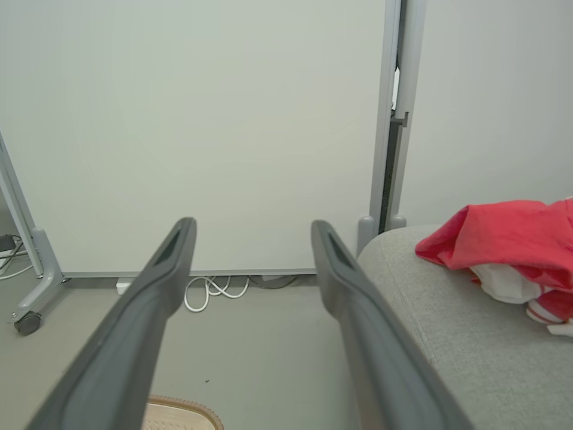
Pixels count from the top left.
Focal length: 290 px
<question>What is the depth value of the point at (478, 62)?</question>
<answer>64.1 cm</answer>
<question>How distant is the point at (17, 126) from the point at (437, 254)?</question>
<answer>97.5 cm</answer>
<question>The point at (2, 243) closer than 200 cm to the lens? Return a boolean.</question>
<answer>True</answer>
